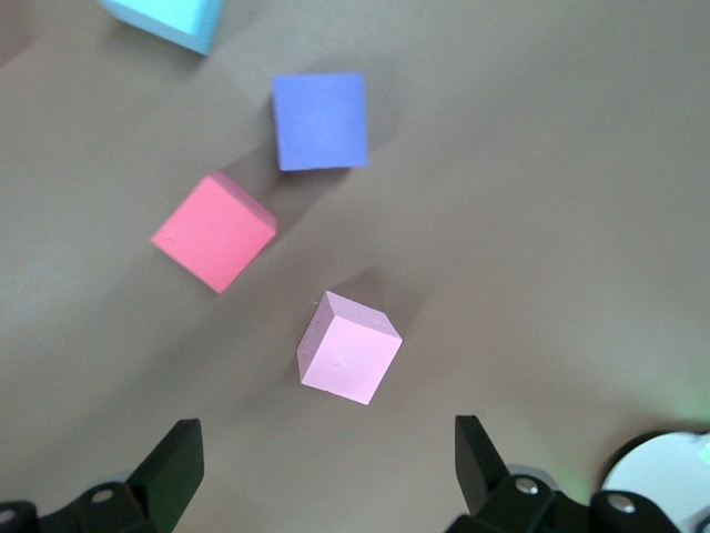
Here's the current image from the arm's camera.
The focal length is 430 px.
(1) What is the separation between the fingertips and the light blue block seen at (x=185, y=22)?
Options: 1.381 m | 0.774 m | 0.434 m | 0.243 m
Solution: 0.243 m
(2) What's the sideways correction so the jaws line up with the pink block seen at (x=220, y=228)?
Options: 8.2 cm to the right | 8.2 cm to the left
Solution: 8.2 cm to the left
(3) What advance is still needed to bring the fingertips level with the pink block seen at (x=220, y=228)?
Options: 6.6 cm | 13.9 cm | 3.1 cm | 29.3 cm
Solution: 13.9 cm
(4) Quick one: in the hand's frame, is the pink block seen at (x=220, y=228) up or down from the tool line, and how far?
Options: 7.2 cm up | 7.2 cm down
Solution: 7.2 cm up
